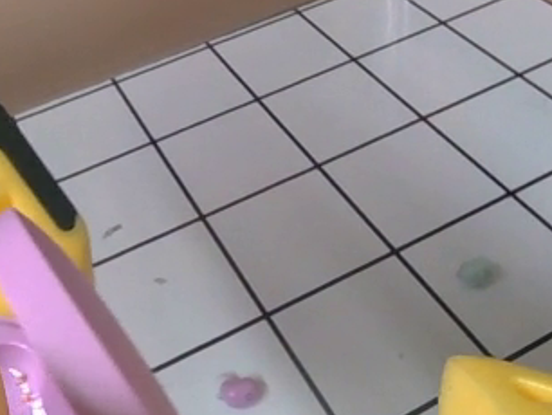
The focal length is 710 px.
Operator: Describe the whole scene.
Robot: A white surface is divided into squares by dark lines, with a small pink item and a small pale green item lying on it. Yellow gripper parts show at the left and lower right edges, and a larger pink object fills the lower left corner. A plain brownish area is visible at the top left.
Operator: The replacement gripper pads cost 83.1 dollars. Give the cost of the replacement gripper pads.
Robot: The replacement gripper pads cost 83.1 dollars.
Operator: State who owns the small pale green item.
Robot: I can't tell from the photo who owns it.
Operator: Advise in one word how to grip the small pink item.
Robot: Gently
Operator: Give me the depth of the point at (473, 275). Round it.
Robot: ~48 centimeters
